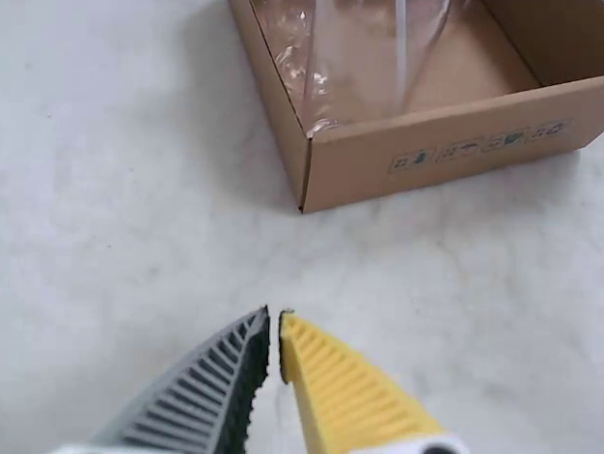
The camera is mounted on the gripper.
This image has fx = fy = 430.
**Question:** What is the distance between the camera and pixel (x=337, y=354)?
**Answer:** 10.3 centimetres.

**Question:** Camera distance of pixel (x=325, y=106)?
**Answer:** 21.7 centimetres.

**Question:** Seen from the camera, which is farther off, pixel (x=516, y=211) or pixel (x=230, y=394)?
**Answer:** Pixel (x=516, y=211).

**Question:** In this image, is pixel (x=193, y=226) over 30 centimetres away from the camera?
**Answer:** No.

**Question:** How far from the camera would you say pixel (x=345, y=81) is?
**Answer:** 22.5 centimetres.

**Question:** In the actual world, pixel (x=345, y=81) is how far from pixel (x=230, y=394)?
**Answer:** 17.7 centimetres.

